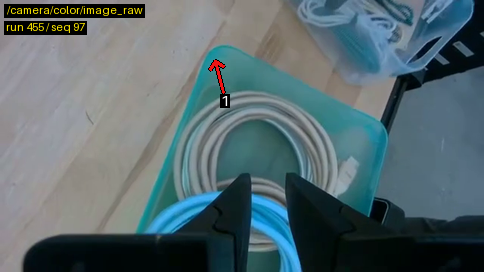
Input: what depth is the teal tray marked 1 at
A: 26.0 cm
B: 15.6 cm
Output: A
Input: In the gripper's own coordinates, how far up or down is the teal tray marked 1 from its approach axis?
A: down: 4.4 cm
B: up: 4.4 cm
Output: B
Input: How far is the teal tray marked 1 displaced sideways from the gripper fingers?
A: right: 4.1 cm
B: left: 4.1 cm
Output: B
